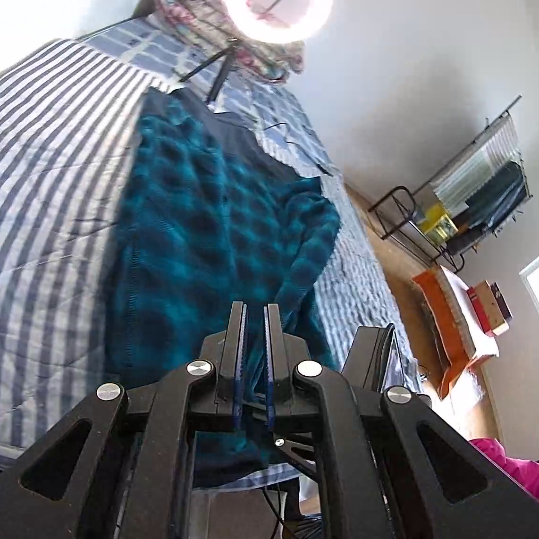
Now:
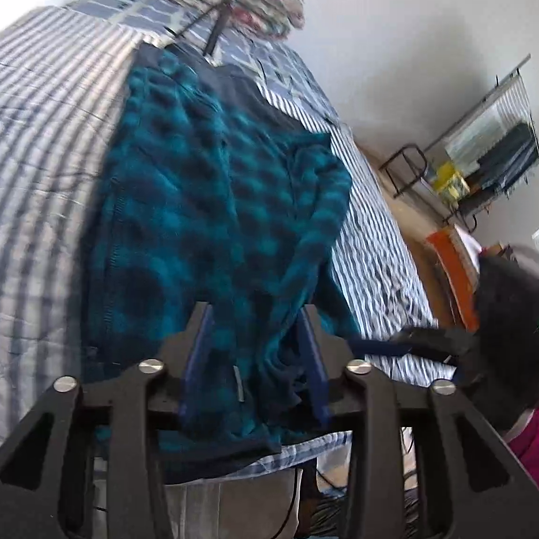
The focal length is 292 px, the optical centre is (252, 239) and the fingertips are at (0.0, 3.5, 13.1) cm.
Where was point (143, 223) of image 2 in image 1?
[156, 271]
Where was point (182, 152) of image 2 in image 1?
[188, 204]
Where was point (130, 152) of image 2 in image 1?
[143, 203]
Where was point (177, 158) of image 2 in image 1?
[184, 210]
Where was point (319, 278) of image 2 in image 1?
[299, 321]
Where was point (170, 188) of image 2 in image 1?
[178, 240]
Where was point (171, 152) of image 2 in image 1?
[178, 205]
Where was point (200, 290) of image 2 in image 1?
[204, 331]
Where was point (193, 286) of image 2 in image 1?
[199, 329]
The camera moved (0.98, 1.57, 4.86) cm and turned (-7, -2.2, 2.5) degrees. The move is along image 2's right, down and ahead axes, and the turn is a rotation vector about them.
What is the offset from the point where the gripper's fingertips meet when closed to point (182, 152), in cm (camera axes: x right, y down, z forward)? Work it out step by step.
Same point in image 1: (188, 204)
Lens distortion: too large to triangulate
Estimated depth ≈ 31.9 cm
Right of the camera ≈ -8.1 cm
Down from the camera ≈ -10.1 cm
From the fingertips = (right, down, depth) - fingertips = (-8.1, -10.1, 31.9) - (0.0, 3.5, 13.1) = (-8.1, -13.6, 18.8) cm
Would closing now pinch that exact spot? no
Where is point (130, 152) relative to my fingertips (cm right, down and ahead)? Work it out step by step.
Same point in image 1: (143, 203)
Lens distortion: too large to triangulate
Estimated depth ≈ 27.7 cm
Right of the camera ≈ -12.7 cm
Down from the camera ≈ -9.1 cm
From the fingertips = (right, down, depth) - fingertips = (-12.7, -9.1, 27.7) - (0.0, 3.5, 13.1) = (-12.7, -12.6, 14.6) cm
Would closing now pinch that exact spot? no
